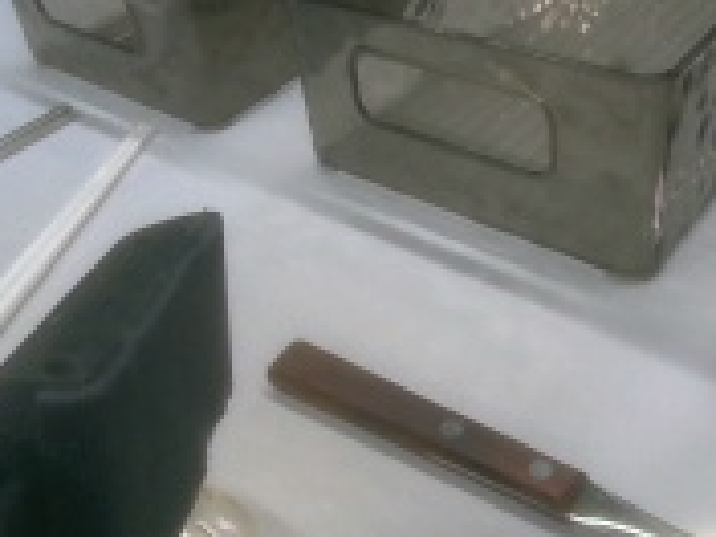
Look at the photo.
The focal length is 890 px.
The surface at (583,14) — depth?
0.440 metres.

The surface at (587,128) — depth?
0.260 metres.

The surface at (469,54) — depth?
0.274 metres.

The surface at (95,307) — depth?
0.079 metres.

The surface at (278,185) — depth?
0.359 metres.

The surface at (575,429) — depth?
0.246 metres.

